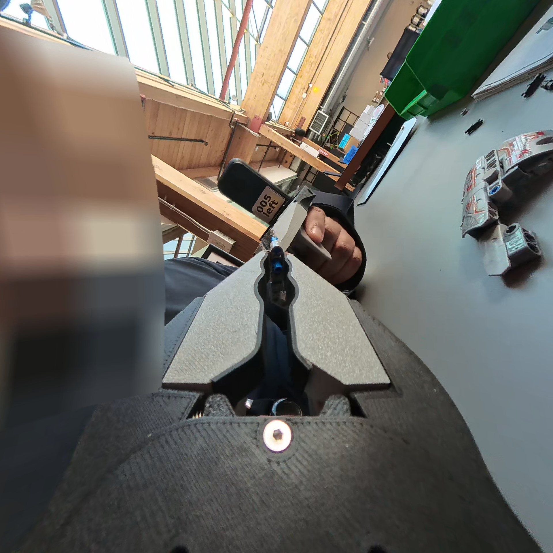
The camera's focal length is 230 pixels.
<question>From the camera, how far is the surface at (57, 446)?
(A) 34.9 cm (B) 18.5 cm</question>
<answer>B</answer>
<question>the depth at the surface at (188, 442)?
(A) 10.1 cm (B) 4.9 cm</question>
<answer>B</answer>
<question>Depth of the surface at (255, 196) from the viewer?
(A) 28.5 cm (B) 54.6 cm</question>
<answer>A</answer>
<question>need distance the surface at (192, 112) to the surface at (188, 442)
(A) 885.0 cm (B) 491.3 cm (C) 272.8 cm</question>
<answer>B</answer>
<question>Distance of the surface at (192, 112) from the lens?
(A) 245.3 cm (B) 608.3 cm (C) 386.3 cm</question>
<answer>C</answer>
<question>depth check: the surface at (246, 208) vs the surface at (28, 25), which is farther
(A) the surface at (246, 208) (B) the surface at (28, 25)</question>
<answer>B</answer>
